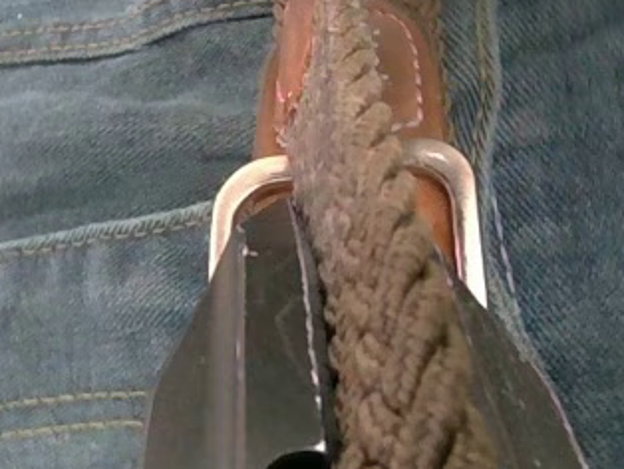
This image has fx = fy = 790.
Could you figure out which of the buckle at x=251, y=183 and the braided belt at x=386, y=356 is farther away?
The buckle is more distant.
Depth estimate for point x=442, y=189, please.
9 centimeters or so.
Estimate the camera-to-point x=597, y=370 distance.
12 centimeters from the camera.
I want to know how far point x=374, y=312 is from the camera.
7 centimeters or so.
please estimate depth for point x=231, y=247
Around 8 centimeters.
